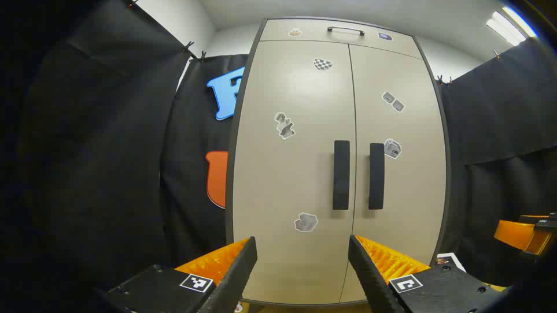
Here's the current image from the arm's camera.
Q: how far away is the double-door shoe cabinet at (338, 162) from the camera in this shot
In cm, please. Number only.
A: 29.8
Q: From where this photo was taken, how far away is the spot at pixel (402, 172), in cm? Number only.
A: 28.2
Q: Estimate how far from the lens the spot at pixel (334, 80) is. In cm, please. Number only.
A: 35.5
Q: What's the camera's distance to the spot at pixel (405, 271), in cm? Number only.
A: 6.5
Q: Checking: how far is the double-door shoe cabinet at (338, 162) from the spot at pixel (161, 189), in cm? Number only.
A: 76.0
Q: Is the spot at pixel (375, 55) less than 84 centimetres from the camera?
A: yes
